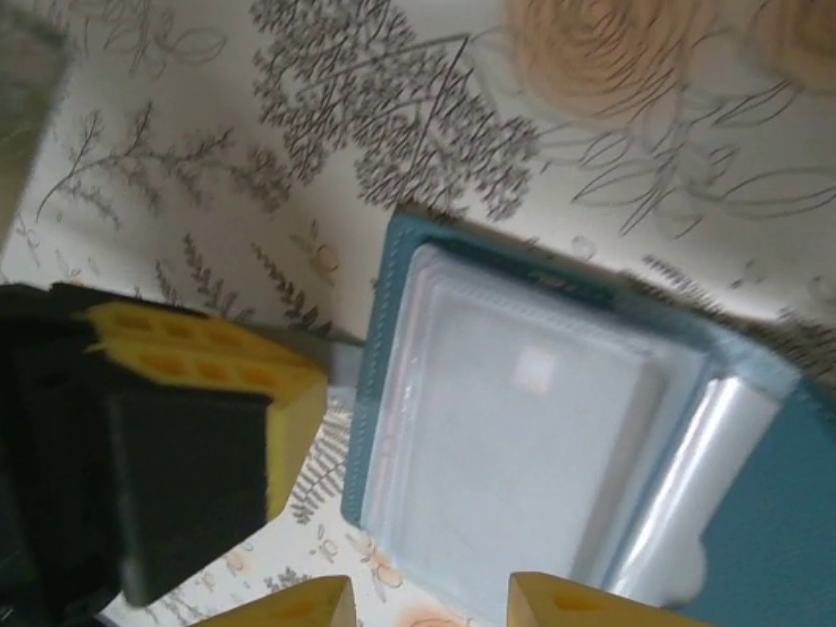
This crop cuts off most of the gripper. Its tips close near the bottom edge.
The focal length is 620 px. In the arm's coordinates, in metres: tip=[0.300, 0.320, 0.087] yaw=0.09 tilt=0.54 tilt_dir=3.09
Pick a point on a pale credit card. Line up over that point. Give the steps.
Pale credit card: at (523, 429)
Where the gripper would land: (561, 437)
Error right in the image ≈ -0.009 m
Error up in the image ≈ 0.000 m
Image right, in the arm's axes = (cos(yaw), sin(yaw)) = (cos(0.09), sin(0.09)) = (0.996, 0.090)
Image up, in the arm's axes = (-sin(yaw), cos(yaw)) = (-0.090, 0.996)
Move = error right · image right + error up · image up = -0.009 · (0.996, 0.090) + 0.000 · (-0.090, 0.996) = (-0.009, -0.001) m
New position = tip + move = (0.300, 0.320) + (-0.009, -0.001) = (0.291, 0.319) m
Distance to move = √((-0.009)² + (-0.001)²) = 0.009 m
Lined up to begin with (within 0.02 m)? 0.009 < 0.02, so yes
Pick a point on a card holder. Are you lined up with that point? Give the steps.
Card holder: at (376, 358)
Where the gripper would land: (561, 437)
Error right in the image ≈ -0.057 m
Error up in the image ≈ 0.007 m
Image right, in the arm's axes = (cos(yaw), sin(yaw)) = (cos(0.09), sin(0.09)) = (0.996, 0.090)
Image up, in the arm's axes = (-sin(yaw), cos(yaw)) = (-0.090, 0.996)
Move = error right · image right + error up · image up = -0.057 · (0.996, 0.090) + 0.007 · (-0.090, 0.996) = (-0.057, 0.002) m
New position = tip + move = (0.300, 0.320) + (-0.057, 0.002) = (0.243, 0.322) m
Distance to move = √((-0.057)² + 0.002²) = 0.057 m
Lined up (within 0.02 m)? 0.057 ≥ 0.02, so no
